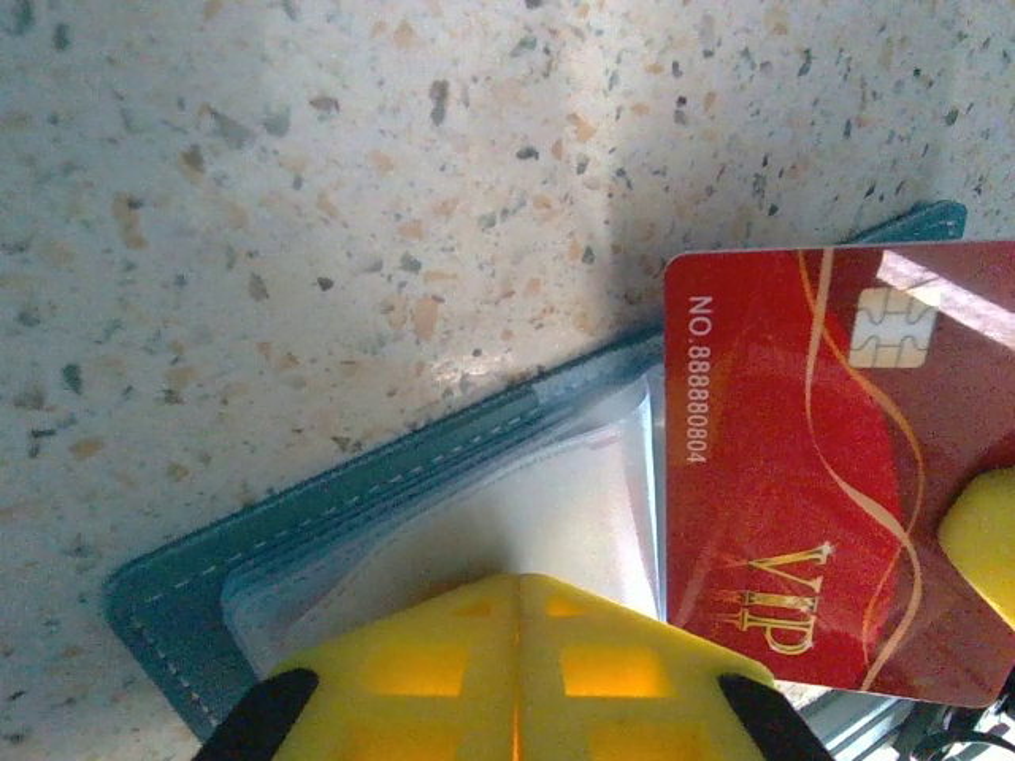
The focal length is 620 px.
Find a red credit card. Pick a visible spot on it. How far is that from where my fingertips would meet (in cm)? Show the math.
Where the fingertips would meet: pixel (515, 606), depth: about 9.3 cm
Red credit card: pixel (841, 379), depth: about 8.1 cm
Forward = object depth - fingertip depth = 8.1 - 9.3 = -1.2 cm
Right of the fingertips: about 4.3 cm
Down from the fingertips: about -3.4 cm
Total distance = sqrt(forward^2 + right^2 + down^2) = sqrt((-1.2)^2 + 4.3^2 + (-3.4)^2) = 5.6 cm
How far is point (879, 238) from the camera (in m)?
0.12
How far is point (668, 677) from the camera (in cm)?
6.5
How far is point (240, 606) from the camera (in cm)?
7.6
